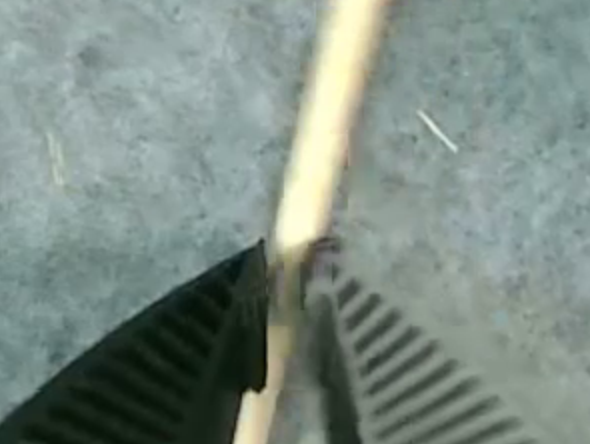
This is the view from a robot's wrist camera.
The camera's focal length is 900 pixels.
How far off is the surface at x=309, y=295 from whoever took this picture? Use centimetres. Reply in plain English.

In this image, the depth of the surface at x=309, y=295 is roughly 11.8 cm.

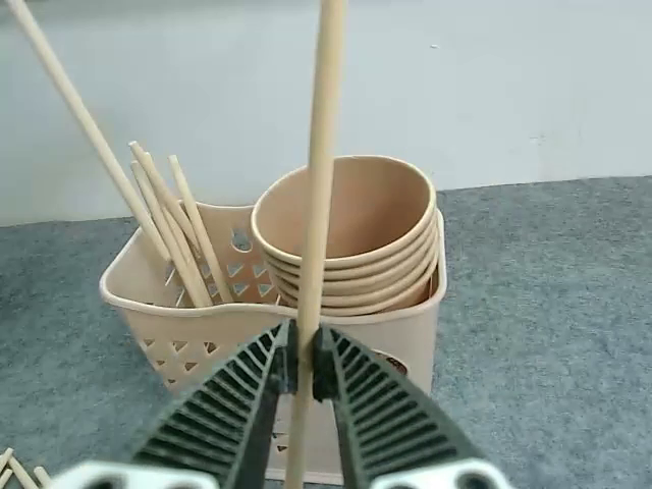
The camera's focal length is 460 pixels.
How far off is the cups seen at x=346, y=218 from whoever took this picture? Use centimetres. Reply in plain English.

In this image, the depth of the cups seen at x=346, y=218 is roughly 23.0 cm.

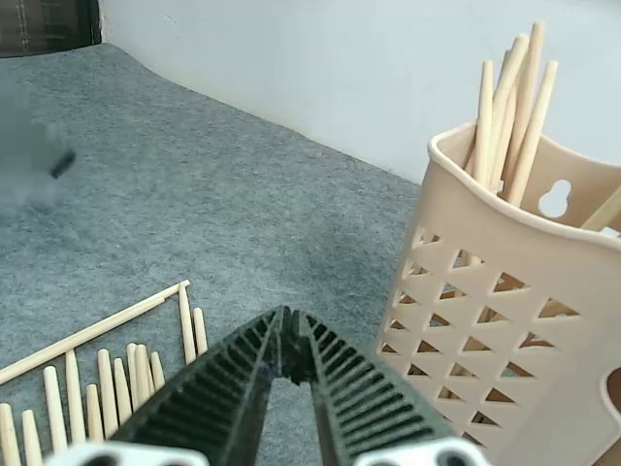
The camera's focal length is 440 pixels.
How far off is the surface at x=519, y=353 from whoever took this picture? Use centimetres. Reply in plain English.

In this image, the depth of the surface at x=519, y=353 is roughly 15.2 cm.

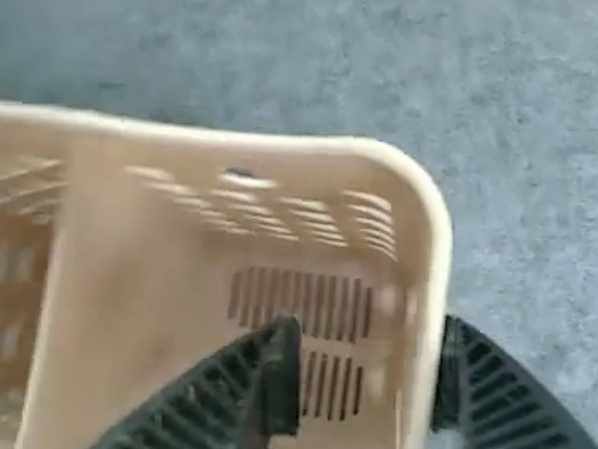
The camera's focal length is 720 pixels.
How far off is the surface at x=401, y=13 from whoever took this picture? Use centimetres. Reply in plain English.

In this image, the depth of the surface at x=401, y=13 is roughly 30.0 cm.

